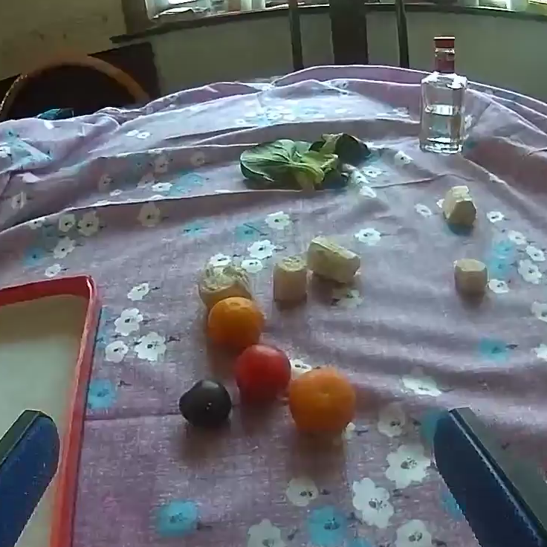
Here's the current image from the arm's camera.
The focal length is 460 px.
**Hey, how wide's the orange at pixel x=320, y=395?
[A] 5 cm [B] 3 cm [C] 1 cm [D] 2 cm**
[B]

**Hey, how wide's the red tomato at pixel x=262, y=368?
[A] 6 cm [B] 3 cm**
[B]

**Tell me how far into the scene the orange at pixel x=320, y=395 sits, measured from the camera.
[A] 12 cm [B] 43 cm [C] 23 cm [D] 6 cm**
[C]

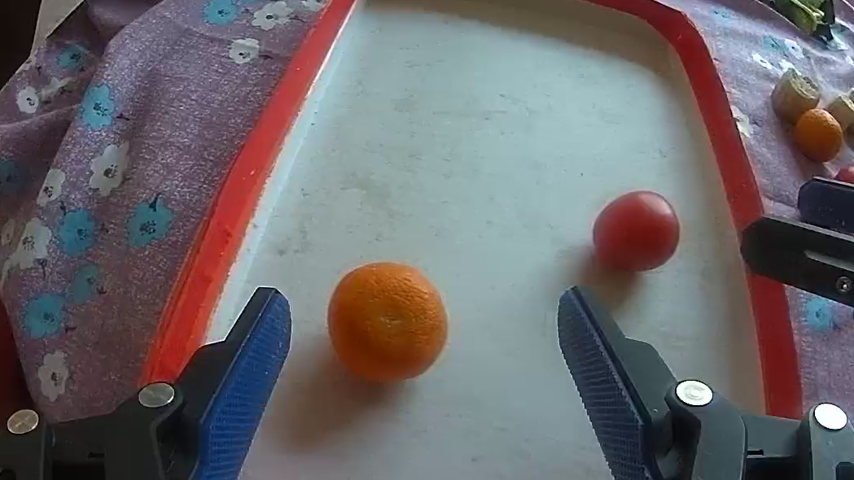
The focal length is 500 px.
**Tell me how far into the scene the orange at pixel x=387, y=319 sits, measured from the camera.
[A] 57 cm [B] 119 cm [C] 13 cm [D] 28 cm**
[C]

